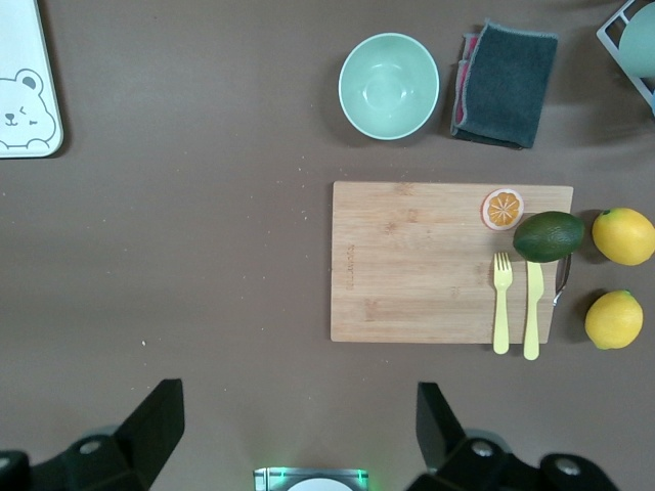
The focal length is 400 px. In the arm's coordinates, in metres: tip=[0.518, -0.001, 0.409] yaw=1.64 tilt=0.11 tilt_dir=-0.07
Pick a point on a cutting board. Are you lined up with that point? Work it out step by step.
Cutting board: pixel (440, 261)
Where the gripper would land: (324, 224)
Error right in the picture ≈ 0.165 m
Error up in the picture ≈ -0.052 m
Picture right, in the arm's axes = (cos(yaw), sin(yaw)) = (cos(1.64), sin(1.64)) = (-0.069, 0.998)
Picture up, in the arm's axes = (-sin(yaw), cos(yaw)) = (-0.998, -0.069)
Move = error right · picture right + error up · picture up = 0.165 · (-0.069, 0.998) + (-0.052) · (-0.998, -0.069) = (0.041, 0.168) m
Goal = tip + move = (0.518, -0.001) + (0.041, 0.168) = (0.559, 0.167) m
Distance to move = √(0.041² + 0.168²) = 0.173 m
Lined up (within 0.02 m)? 0.173 ≥ 0.02, so no
